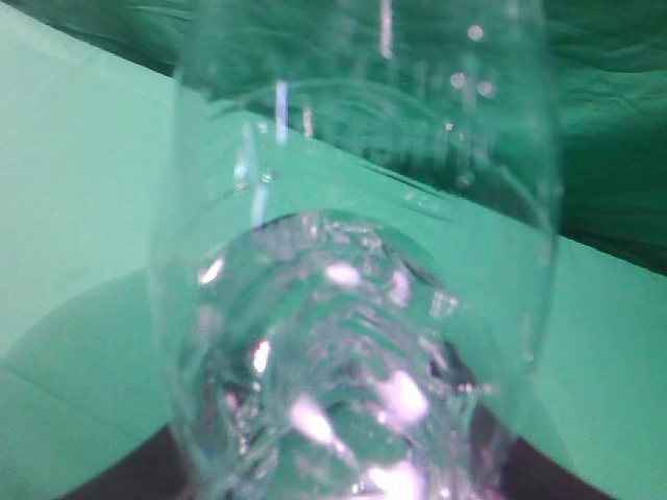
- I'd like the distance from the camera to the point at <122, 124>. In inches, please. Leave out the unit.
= 20.6
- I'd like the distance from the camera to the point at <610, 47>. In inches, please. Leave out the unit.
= 16.4
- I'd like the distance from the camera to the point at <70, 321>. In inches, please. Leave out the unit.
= 13.6
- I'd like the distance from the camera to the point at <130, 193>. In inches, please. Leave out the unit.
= 17.7
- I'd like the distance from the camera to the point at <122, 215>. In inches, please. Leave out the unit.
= 16.8
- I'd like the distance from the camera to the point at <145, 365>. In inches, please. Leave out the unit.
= 12.9
